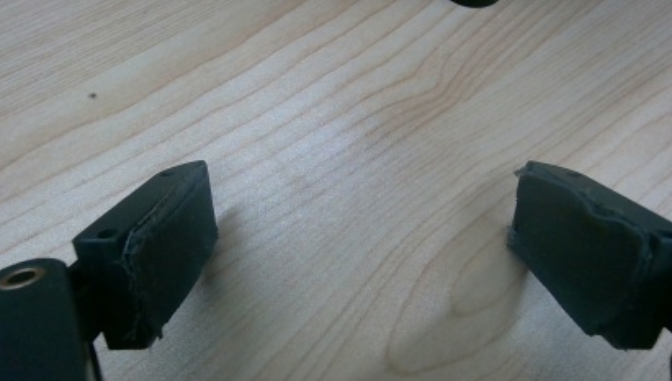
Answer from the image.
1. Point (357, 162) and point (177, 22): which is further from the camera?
point (177, 22)
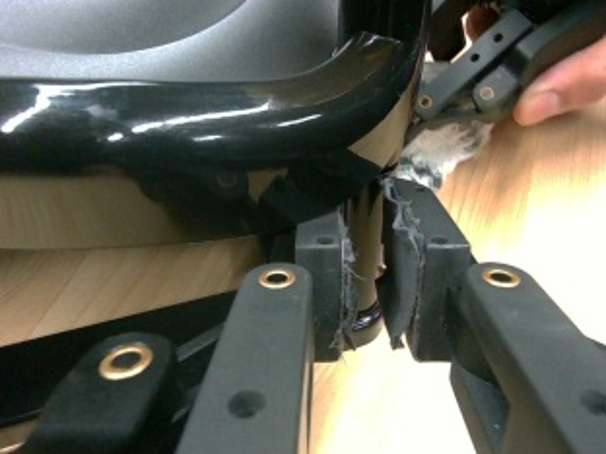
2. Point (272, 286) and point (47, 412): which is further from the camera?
point (272, 286)
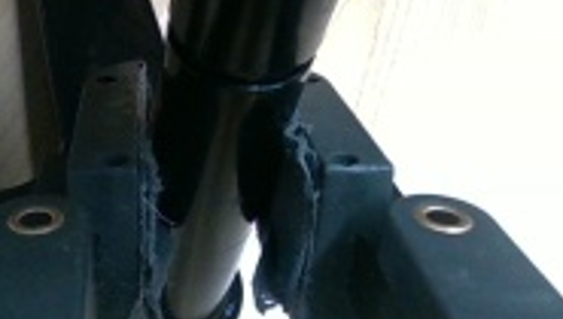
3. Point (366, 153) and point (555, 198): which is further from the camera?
point (555, 198)
